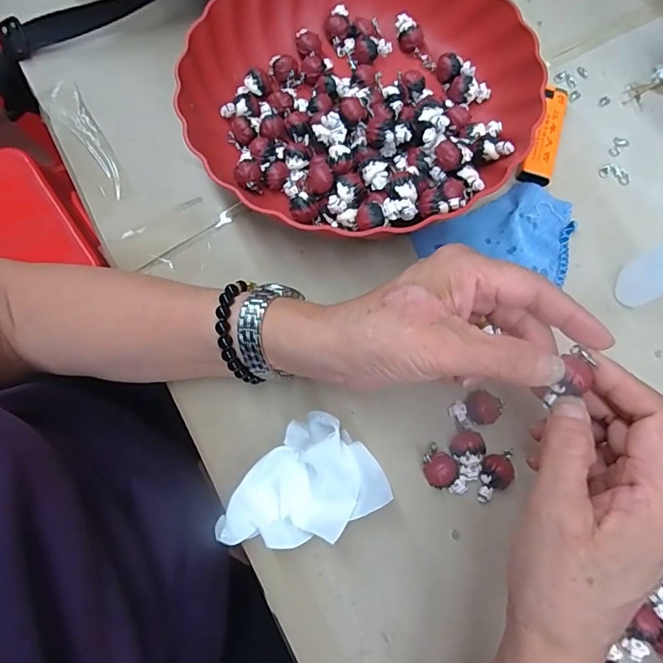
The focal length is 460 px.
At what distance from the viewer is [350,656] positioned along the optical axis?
0.269 metres

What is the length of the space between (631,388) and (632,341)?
0.125m

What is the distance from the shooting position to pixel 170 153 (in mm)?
355

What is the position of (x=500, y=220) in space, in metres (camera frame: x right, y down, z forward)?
(0.122, -0.080, 0.321)

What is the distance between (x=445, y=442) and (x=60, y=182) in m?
0.761

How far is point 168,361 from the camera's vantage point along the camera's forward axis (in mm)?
275

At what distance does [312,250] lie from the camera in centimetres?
32.4

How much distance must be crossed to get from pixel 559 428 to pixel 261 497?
6.85 inches

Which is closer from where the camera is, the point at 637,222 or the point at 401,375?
the point at 401,375

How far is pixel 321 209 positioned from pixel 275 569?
23.0 centimetres

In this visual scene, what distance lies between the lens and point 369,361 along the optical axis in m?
0.222

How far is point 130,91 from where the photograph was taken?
0.370 meters

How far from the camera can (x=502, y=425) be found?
28.7cm

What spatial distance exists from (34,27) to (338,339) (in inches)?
14.61

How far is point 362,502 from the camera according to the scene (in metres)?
0.260

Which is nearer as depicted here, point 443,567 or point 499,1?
point 443,567

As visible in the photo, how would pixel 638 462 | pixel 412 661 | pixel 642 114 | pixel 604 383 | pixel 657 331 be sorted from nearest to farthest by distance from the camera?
pixel 638 462 < pixel 604 383 < pixel 412 661 < pixel 657 331 < pixel 642 114

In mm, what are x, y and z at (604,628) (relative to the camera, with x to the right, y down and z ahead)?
(110, 119, 185)

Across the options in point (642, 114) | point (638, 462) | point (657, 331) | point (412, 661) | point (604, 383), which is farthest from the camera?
point (642, 114)

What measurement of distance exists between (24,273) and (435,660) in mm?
336

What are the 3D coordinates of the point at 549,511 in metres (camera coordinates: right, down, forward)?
(0.091, 0.075, 0.190)

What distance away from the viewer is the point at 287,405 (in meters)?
0.306

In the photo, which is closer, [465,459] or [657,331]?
[465,459]
